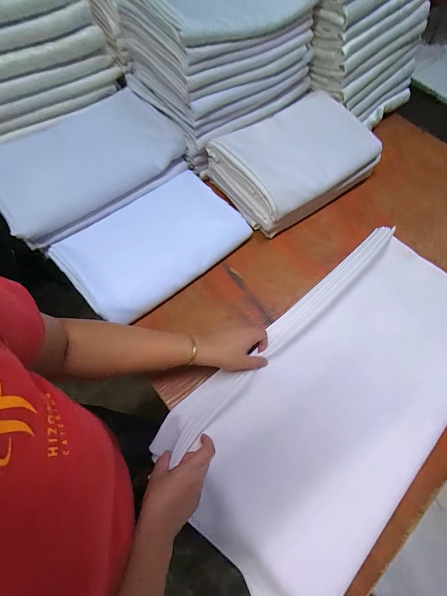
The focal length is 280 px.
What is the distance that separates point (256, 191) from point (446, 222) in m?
0.525

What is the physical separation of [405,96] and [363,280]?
2.456 ft

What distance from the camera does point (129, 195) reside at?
2.191 feet

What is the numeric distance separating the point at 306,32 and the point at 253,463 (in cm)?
92.9

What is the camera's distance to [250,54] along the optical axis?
59.3cm

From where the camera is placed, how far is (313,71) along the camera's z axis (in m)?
0.706

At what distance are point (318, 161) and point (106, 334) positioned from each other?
21.92 inches

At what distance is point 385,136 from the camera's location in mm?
816

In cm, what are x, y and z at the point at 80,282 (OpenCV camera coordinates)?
(-27.4, -3.0, 56.7)

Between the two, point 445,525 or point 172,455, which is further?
point 445,525

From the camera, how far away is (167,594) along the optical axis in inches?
36.80

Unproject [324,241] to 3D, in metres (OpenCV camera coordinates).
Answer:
(0.255, -0.140, 0.681)

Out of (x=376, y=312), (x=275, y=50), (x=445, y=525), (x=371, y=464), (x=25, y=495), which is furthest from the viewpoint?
(x=445, y=525)

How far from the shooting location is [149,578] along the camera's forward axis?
32.1 centimetres

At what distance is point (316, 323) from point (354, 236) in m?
0.289

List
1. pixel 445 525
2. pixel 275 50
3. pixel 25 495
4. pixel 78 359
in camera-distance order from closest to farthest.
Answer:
pixel 25 495, pixel 78 359, pixel 275 50, pixel 445 525

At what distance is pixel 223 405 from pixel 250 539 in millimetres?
202

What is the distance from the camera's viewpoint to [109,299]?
1.859 feet

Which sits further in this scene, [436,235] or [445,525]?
[445,525]

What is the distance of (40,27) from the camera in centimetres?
60.7

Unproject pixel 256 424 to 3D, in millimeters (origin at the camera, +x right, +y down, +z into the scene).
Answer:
(64, 232, 508)

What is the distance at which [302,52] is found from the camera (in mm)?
667

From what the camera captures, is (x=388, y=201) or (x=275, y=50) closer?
(x=275, y=50)
